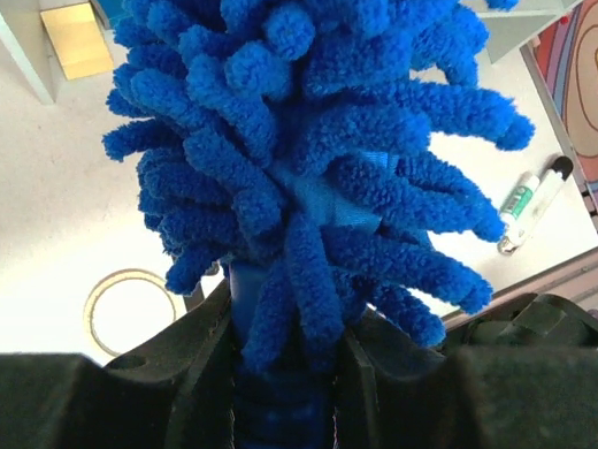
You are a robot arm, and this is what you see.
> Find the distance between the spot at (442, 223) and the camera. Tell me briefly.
Maybe 0.085 m.
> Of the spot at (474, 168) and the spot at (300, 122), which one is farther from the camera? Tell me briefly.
The spot at (474, 168).
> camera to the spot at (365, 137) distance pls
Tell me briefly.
Depth: 0.081 m.
